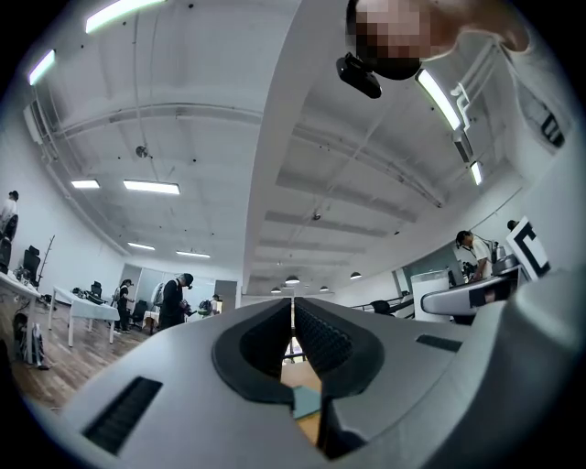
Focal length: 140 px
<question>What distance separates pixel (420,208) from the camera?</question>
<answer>about 4.12m</answer>
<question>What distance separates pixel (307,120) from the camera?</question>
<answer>about 1.75m</answer>
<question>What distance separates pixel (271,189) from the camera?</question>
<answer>about 1.25m</answer>
